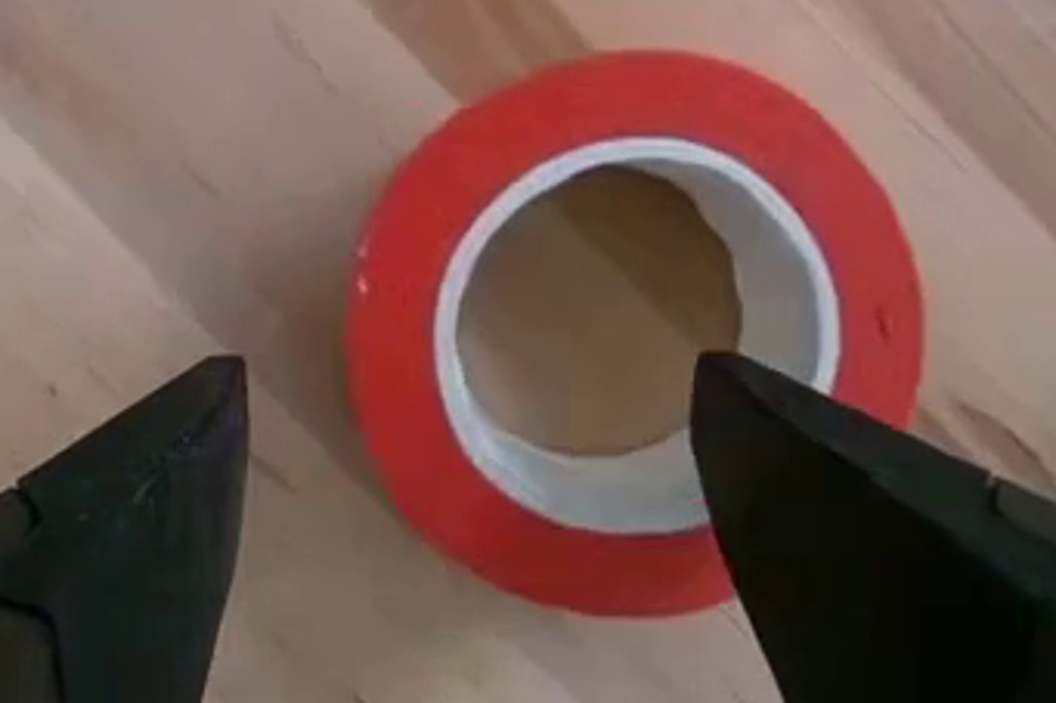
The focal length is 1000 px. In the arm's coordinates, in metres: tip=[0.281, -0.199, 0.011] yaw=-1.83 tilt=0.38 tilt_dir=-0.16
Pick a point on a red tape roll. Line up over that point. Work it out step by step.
Red tape roll: at (574, 534)
Spot straight below the gripper: (487, 391)
Error right in the image ≈ 0.009 m
Error up in the image ≈ -0.015 m
Image right, in the arm's axes = (cos(yaw), sin(yaw)) = (cos(-1.83), sin(-1.83)) = (-0.256, -0.967)
Image up, in the arm's axes = (-sin(yaw), cos(yaw)) = (0.967, -0.256)
Move = error right · image right + error up · image up = 0.009 · (-0.256, -0.967) + (-0.015) · (0.967, -0.256) = (-0.017, -0.005) m
Target = tip + move = (0.281, -0.199) + (-0.017, -0.005) = (0.264, -0.204) m
Distance to move = √((-0.017)² + (-0.005)²) = 0.018 m
Lined up already (within 0.02 m)? 0.018 < 0.02, so yes
